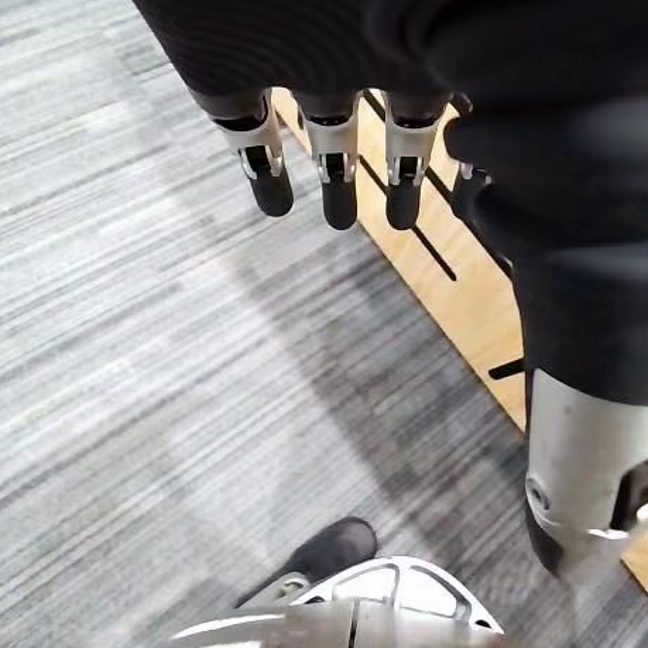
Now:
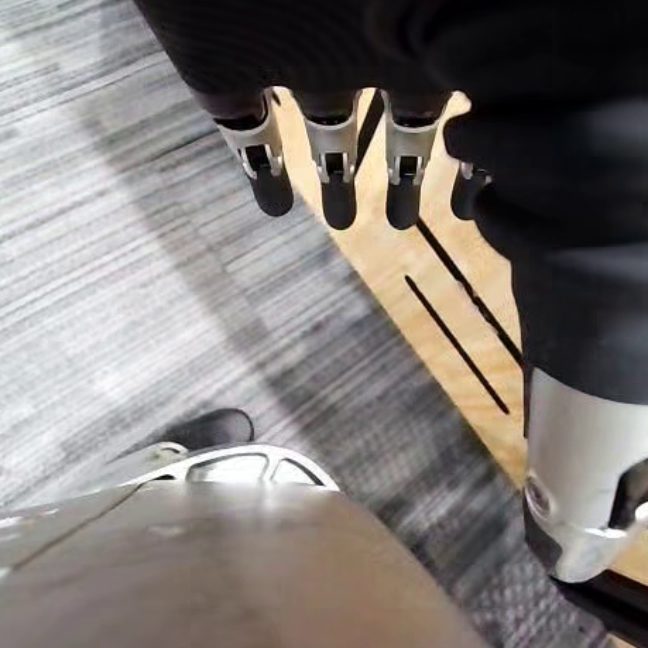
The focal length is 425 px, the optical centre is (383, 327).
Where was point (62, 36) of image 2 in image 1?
[217, 187]
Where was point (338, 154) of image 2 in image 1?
on the gripper
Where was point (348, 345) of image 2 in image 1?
[496, 487]
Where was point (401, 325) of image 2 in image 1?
hidden
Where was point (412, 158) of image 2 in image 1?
on the gripper
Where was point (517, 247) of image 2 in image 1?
on the gripper
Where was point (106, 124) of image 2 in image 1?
[261, 272]
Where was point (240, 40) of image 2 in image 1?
on the gripper
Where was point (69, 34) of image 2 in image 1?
[224, 185]
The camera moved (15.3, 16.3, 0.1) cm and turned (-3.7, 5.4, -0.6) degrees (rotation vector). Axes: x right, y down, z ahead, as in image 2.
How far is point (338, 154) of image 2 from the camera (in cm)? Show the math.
In image 1: it moves with the camera, so can't triangulate
Depth ≈ 15.1 cm
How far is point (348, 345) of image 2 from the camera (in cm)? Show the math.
In image 1: (496, 487)
Lens distortion: small
Corrected for the turn = (496, 487) rotated by (3.7, -5.4, 0.6) degrees = (451, 454)
Disparity in y = 454 - 345 = 109 px
Pixels from centre = 454 - 327 = 127 px
Depth = (focal length · move down - pixels from centre · move ahead) / disparity = (425 · 16.3 - 127 · 0.1) / 109 = (6927.5 - 12.7) / 109 = 6914.8 / 109 = 63.4 cm
